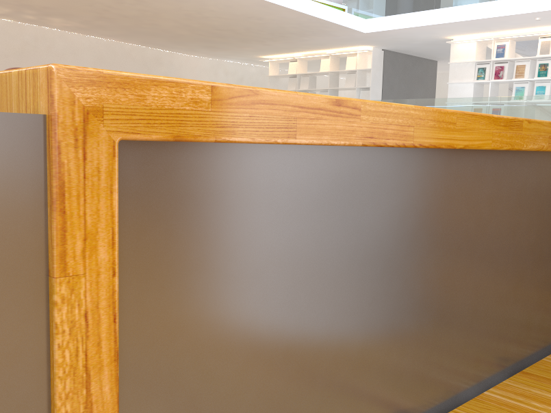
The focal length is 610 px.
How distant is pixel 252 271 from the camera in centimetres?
56

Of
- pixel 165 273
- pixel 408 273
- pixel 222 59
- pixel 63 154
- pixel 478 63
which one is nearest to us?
pixel 63 154

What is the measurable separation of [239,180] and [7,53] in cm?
1163

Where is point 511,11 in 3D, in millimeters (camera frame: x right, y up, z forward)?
(3173, 2618, 8040)

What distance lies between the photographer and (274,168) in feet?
1.86

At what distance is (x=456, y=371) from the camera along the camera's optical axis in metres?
0.85

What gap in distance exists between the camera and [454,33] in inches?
375

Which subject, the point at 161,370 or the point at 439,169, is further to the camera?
the point at 439,169

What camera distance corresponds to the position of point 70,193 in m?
0.43

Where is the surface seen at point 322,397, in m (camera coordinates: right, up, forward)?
(0.05, -0.21, 0.65)

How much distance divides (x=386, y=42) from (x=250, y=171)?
10.7 metres

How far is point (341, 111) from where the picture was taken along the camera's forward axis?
612mm

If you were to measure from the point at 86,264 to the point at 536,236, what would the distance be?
0.80 meters

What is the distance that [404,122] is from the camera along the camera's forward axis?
27.0 inches

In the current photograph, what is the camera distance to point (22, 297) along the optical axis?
419 millimetres

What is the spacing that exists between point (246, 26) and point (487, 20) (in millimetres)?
3909

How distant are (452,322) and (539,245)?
286 mm

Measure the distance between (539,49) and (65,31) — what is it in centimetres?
832

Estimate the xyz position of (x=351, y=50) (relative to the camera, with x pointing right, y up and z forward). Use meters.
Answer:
(1.48, 3.04, 11.76)

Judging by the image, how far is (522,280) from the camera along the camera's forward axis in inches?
38.4

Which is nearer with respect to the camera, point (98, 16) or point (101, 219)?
point (101, 219)

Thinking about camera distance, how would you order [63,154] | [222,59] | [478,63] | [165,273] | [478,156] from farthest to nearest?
[222,59], [478,63], [478,156], [165,273], [63,154]

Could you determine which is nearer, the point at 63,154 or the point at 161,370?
the point at 63,154
